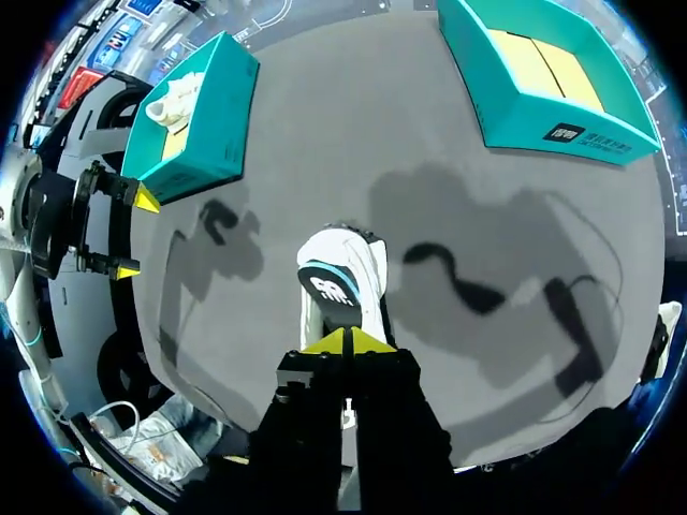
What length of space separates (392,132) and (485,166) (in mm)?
144

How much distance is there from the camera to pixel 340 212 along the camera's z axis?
0.321 m

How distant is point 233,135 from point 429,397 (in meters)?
0.551

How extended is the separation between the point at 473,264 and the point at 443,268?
0.043 metres

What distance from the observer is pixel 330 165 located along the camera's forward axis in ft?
1.068

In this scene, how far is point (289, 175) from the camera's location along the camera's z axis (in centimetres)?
34.5

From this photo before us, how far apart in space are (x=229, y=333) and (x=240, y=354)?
1.93 inches

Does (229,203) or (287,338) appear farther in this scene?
(229,203)

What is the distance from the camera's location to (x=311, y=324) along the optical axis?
24.8cm

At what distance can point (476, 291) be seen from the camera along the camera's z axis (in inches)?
10.61

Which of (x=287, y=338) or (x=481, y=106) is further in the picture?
(x=287, y=338)

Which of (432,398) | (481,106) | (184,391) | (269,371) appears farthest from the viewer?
(184,391)

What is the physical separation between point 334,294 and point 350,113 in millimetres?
274

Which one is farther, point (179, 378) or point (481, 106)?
point (179, 378)

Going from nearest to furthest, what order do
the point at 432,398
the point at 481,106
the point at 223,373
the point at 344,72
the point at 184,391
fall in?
the point at 481,106
the point at 432,398
the point at 344,72
the point at 223,373
the point at 184,391

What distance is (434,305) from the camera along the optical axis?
0.938 feet

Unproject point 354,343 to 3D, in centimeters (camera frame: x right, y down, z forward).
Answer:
(0.3, 4.4, 9.8)

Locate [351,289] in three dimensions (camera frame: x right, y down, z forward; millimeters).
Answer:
(3, 39, 213)

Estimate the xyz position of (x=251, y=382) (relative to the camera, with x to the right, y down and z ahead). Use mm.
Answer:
(-197, 276, 376)

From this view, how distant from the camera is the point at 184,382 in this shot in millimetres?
459

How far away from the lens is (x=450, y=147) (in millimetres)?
276

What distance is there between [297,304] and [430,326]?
0.202 meters

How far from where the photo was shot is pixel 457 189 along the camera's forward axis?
275 millimetres
